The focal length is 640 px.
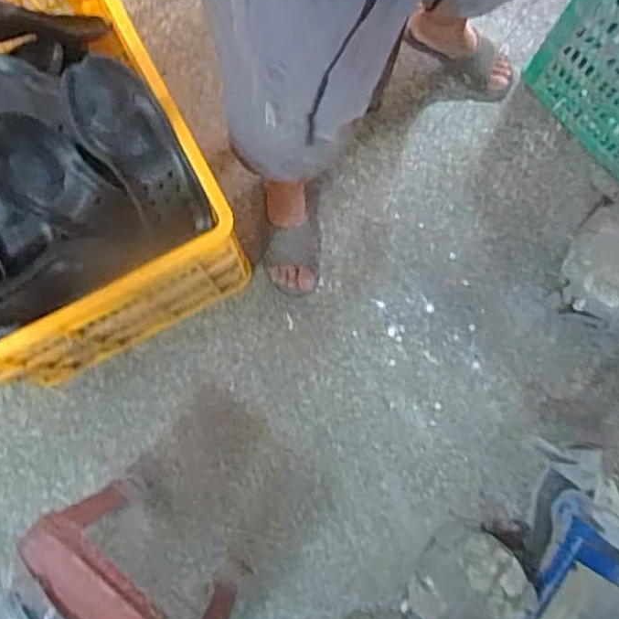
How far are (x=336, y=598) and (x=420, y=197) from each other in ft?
2.560

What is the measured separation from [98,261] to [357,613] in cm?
80.3

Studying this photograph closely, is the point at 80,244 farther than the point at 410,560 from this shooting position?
No

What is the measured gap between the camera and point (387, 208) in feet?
4.246

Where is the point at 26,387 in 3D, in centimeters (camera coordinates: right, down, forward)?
(-55.4, 15.2, 123.1)

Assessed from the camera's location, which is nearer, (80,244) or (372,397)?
(80,244)

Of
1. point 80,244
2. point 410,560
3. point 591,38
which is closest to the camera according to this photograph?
point 80,244

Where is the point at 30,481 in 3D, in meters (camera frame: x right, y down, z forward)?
(-0.532, 0.326, 1.210)

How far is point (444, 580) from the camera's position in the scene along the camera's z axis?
1191 mm

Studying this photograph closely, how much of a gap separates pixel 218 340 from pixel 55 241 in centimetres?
47.0

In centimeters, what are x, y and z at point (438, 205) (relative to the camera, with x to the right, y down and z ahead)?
(26.0, -21.2, 129.3)

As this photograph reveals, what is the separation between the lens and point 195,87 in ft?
4.342

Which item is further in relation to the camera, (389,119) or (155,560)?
(389,119)

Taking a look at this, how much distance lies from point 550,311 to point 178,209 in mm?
768

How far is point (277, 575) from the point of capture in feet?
3.984

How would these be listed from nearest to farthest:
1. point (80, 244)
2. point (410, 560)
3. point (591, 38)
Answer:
1. point (80, 244)
2. point (591, 38)
3. point (410, 560)

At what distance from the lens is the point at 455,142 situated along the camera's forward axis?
1.308 m

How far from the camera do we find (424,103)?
1329mm

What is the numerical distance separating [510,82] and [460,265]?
0.400 meters

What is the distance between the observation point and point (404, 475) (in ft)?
4.095

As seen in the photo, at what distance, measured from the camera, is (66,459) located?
1.216 meters

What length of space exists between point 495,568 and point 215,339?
25.80 inches

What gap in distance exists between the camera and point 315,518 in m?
1.233
